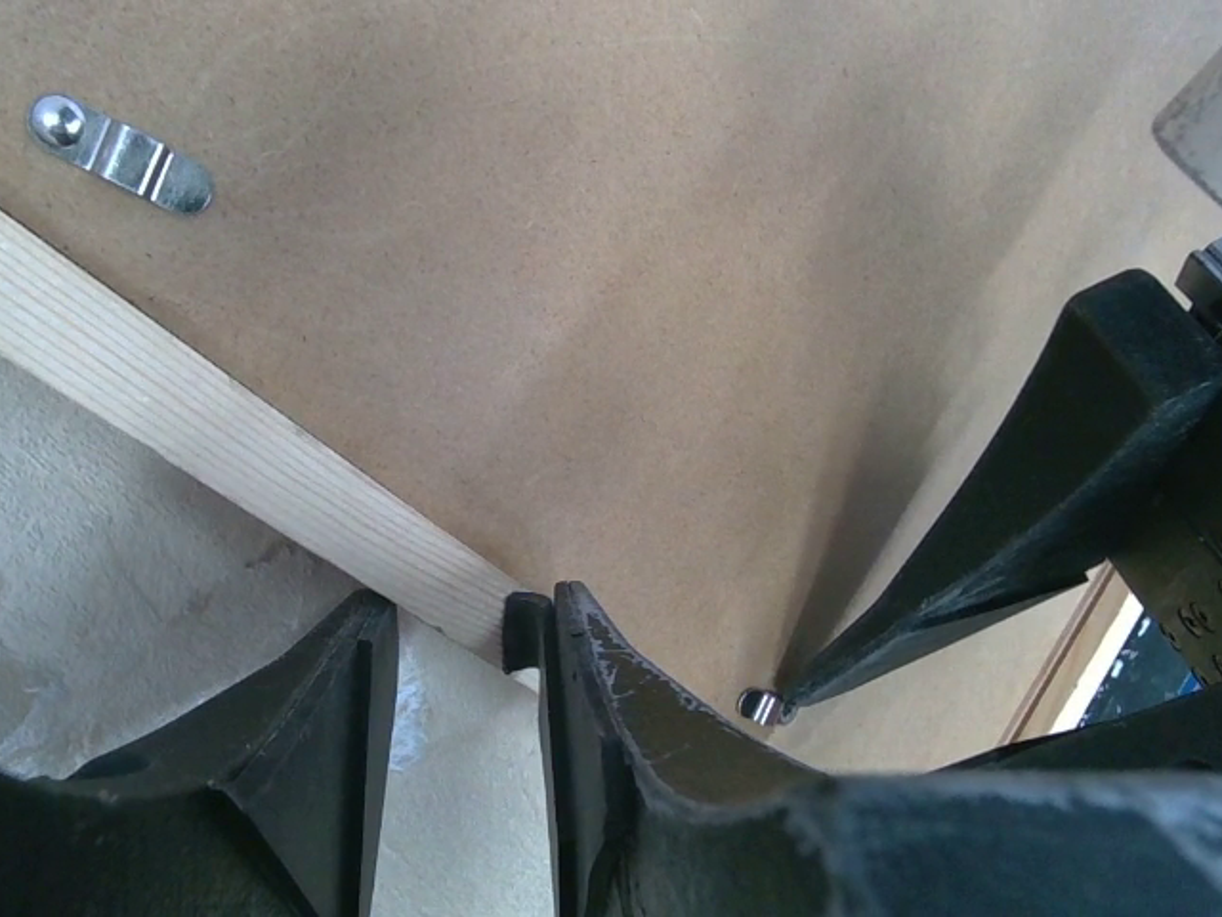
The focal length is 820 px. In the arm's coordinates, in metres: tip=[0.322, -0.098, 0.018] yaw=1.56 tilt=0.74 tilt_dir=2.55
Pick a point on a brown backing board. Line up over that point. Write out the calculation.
Brown backing board: at (640, 262)
Going straight down, the gripper lands at: (467, 601)
Offset right in the image ≈ 0.038 m
Offset up in the image ≈ 0.060 m
Image right, in the arm's axes = (cos(yaw), sin(yaw)) = (cos(1.56), sin(1.56)) = (0.011, 1.000)
Image up, in the arm's axes = (-sin(yaw), cos(yaw)) = (-1.000, 0.011)
Move = offset right × image right + offset up × image up = 0.038 × (0.011, 1.000) + 0.060 × (-1.000, 0.011) = (-0.060, 0.039) m
Target = tip + move = (0.322, -0.098) + (-0.060, 0.039) = (0.262, -0.059) m
Length of the move = √((-0.060)² + 0.039²) = 0.072 m
Lined up already (within 0.02 m)? 0.072 ≥ 0.02, so no
